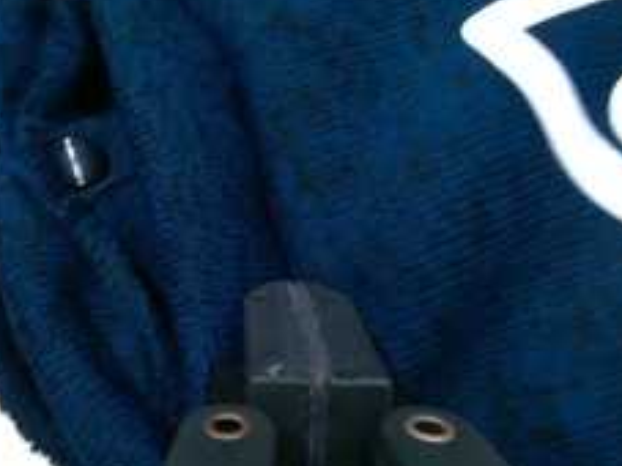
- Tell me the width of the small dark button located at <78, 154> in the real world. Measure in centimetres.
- 1.1 centimetres
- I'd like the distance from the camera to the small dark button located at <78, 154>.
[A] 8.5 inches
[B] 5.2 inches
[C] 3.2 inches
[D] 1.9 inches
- [B] 5.2 inches
